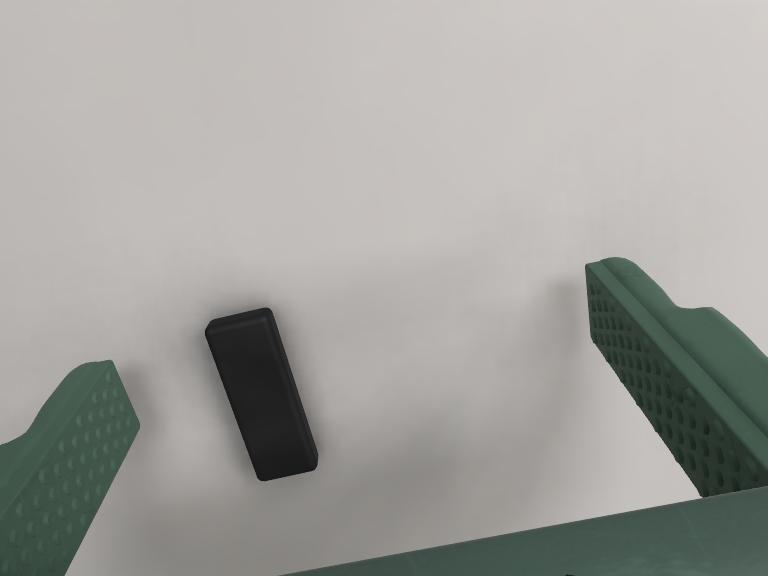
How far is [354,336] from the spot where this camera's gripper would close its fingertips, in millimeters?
25

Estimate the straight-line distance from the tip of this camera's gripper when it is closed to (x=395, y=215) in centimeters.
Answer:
3.7

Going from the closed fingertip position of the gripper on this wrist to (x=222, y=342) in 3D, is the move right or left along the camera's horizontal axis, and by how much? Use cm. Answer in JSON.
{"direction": "left", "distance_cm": 3.5}

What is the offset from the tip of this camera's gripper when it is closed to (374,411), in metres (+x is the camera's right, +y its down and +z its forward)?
(0.004, 0.022, 0.033)

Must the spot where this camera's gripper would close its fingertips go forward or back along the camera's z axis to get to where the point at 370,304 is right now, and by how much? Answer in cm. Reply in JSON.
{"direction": "forward", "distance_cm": 2.2}

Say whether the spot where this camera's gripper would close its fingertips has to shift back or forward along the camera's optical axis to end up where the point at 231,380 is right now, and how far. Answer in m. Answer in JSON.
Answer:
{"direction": "forward", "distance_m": 0.020}

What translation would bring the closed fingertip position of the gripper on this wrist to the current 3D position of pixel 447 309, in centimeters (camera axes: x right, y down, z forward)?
(2.5, -0.8, 2.3)

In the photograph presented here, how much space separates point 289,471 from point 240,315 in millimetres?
48

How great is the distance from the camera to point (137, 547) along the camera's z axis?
0.200 m

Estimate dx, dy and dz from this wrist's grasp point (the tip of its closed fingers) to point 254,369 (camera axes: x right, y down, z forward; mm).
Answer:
(-27, 8, 19)

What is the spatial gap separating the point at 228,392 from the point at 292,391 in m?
0.017

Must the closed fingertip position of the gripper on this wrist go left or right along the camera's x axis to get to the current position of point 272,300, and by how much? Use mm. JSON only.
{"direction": "left", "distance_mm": 23}

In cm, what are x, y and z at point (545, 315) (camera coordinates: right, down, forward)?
(4.4, 0.8, 17.6)

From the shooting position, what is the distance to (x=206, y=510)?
0.643ft

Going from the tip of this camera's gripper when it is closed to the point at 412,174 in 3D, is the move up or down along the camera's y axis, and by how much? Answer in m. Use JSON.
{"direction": "up", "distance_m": 0.043}

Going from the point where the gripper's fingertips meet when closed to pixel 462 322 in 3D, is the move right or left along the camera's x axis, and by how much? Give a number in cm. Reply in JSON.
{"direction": "right", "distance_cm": 2.9}

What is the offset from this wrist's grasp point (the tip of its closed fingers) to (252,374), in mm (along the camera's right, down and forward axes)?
(-28, 9, 20)

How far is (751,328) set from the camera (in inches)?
7.05

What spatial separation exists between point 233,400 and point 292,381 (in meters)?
0.017

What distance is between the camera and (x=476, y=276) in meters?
0.172
